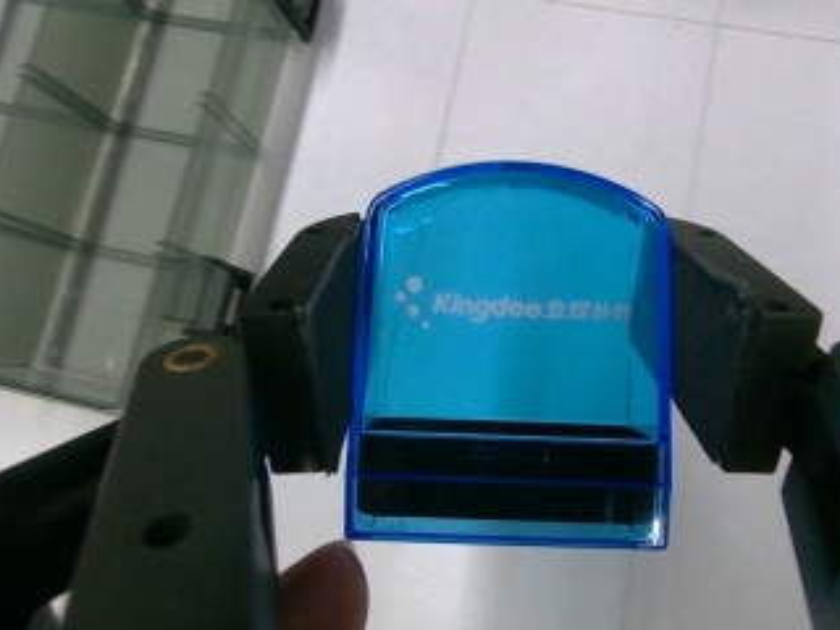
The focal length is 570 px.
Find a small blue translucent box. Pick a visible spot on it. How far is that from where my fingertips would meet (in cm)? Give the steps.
Where the fingertips would meet: at (492, 290), depth ≈ 10.8 cm
Small blue translucent box: at (510, 447), depth ≈ 8.3 cm
Forward = object depth − fingertip depth = 8.3 − 10.8 = -2.5 cm
Right of the fingertips ≈ 0.2 cm
Down from the fingertips ≈ 2.4 cm
Distance = √(forward² + right² + down²) = √((-2.5)² + 0.2² + 2.4²) = 3.5 cm
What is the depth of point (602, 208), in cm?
9.2
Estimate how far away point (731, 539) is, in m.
0.185
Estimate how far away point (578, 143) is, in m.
0.209
